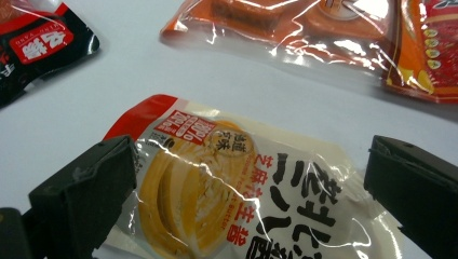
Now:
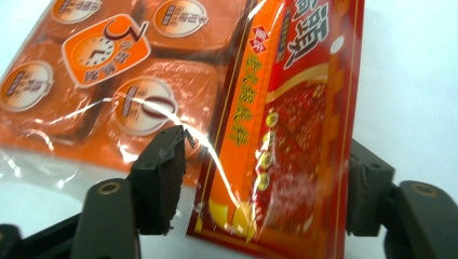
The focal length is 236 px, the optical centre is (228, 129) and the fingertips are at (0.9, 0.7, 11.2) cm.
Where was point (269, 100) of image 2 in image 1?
[423, 21]
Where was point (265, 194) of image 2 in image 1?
[437, 71]
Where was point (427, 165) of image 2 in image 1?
out of view
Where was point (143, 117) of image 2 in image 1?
[343, 9]
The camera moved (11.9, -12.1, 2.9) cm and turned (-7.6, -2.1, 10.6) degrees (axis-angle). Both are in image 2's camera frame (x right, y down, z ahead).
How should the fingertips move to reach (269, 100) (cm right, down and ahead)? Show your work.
Match in image 1: (423, 21)
Lens distortion: small
With the camera's turn undone = (423, 21) rotated by (7.6, 2.1, -10.6) degrees = (427, -64)
Parallax in y = -64 - 100 = -164 px
Pixels from centre = -64 - 129 = -193 px
Depth = (focal length × move down - pixels from centre × move ahead) / parallax = (236 × (-12.1) - (-193) × 2.9) / (-164) = (-2855.6 - (-559.7)) / (-164) = -2295.9 / (-164) = 14.0 cm
Right of the camera = (x - centre x) × depth / focal length = (269 - 228) × 14.0 / 236 = 2.4 cm
Down from the camera = (y - centre y) × depth / focal length = (100 - 129) × 14.0 / 236 = -1.7 cm
From the fingertips = (right, down, depth) - fingertips = (2.4, -1.7, 14.0) - (0.9, 0.7, 11.2) = (1.5, -2.4, 2.8) cm
Between the fingers? no
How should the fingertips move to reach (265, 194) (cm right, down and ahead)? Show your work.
Match in image 1: (437, 71)
Lens distortion: small
With the camera's turn undone = (437, 71) rotated by (7.6, 2.1, -10.6) degrees = (447, -9)
Parallax in y = -9 - 194 = -203 px
Pixels from centre = -9 - 129 = -138 px
Depth = (focal length × move down - pixels from centre × move ahead) / parallax = (236 × (-12.1) - (-138) × 2.9) / (-203) = (-2855.6 - (-400.2)) / (-203) = -2455.4 / (-203) = 12.1 cm
Right of the camera = (x - centre x) × depth / focal length = (265 - 228) × 12.1 / 236 = 1.9 cm
Down from the camera = (y - centre y) × depth / focal length = (194 - 129) × 12.1 / 236 = 3.3 cm
From the fingertips = (right, down, depth) - fingertips = (1.9, 3.3, 12.1) - (0.9, 0.7, 11.2) = (1.0, 2.6, 0.9) cm
Between the fingers? no
